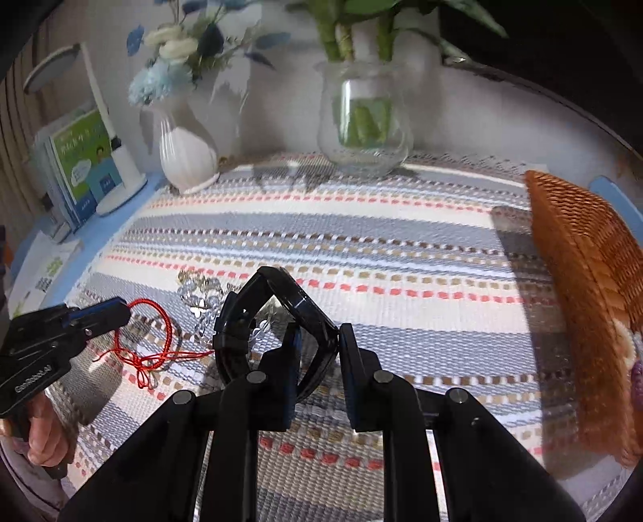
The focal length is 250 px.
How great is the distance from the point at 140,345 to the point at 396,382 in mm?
209

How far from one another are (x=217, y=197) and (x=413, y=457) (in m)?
0.356

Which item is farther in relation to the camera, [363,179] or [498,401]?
[363,179]

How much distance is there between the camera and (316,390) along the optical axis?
13.8 cm

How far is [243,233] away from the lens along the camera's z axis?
0.834ft

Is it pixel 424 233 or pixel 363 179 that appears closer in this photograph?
pixel 424 233

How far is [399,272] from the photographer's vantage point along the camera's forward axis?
7.65 inches

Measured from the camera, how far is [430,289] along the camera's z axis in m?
0.179

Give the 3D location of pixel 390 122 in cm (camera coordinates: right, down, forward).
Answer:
(8.5, -17.4, 25.1)

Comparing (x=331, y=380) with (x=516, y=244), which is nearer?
(x=331, y=380)

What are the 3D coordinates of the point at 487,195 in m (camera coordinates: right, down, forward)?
(0.218, -0.093, 0.258)

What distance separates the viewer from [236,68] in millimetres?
296

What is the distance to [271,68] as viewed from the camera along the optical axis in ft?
0.967

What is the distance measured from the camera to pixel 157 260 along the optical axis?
24.6 cm

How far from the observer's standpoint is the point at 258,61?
10.22 inches

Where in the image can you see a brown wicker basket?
(583, 257)

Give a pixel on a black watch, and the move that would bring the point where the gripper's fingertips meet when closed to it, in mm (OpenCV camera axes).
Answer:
(277, 317), offset (-33, 1, 49)

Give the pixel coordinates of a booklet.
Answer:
(84, 161)

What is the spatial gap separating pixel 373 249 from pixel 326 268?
0.152 ft

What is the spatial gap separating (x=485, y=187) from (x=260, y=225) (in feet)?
0.983
